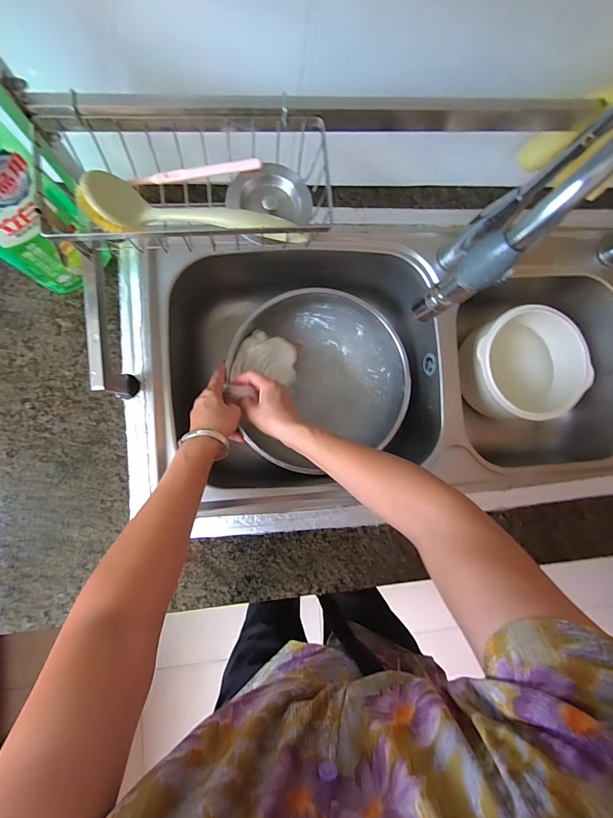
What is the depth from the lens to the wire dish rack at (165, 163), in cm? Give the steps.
Edges: (1, 79), (331, 223)
Actual size across the view ≈ 35.3 cm
Size in the image = sqrt((331 - 1)^2 + (223 - 79)^2) = 360 px
Focal length ≈ 360 px
Distance = focal length * actual size / size in the image = 360 * 35.3 / 360 = 35.3 cm
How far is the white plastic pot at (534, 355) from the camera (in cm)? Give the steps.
Edges: (458, 362), (592, 362)
Actual size across the view ≈ 23.9 cm
Size in the image = 592 - 458 = 134 px
Distance = focal length * actual size / size in the image = 360 * 23.9 / 134 = 64.2 cm
